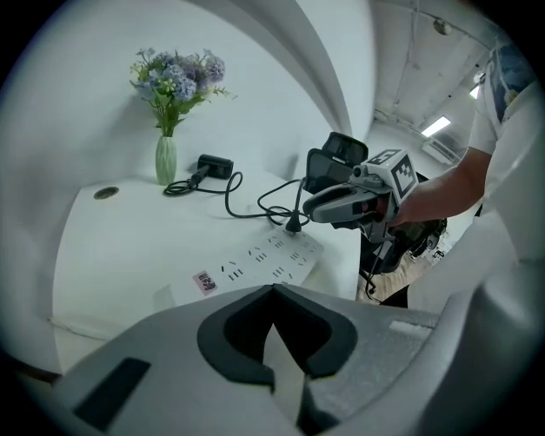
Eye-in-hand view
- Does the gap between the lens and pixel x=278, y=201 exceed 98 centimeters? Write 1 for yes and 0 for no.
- 0
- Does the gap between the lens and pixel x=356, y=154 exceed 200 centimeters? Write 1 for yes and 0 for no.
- 0
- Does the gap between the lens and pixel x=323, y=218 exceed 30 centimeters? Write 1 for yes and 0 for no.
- 0
